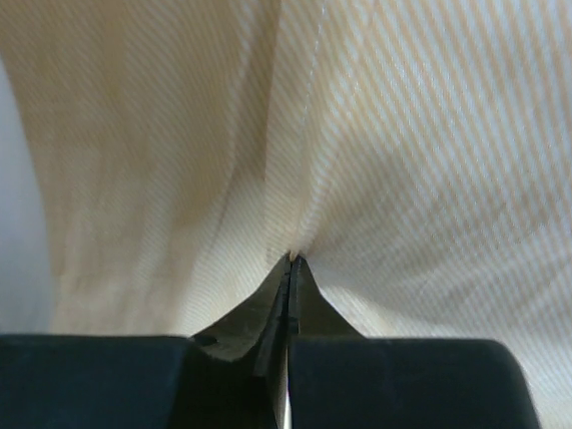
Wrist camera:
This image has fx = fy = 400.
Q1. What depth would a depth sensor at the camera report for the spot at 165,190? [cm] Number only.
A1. 15.4

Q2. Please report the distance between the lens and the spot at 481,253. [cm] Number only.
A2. 12.2

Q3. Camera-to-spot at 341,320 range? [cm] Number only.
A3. 8.8

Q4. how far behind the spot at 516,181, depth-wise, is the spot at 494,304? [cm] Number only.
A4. 2.6

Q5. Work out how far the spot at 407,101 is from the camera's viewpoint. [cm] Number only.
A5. 10.2

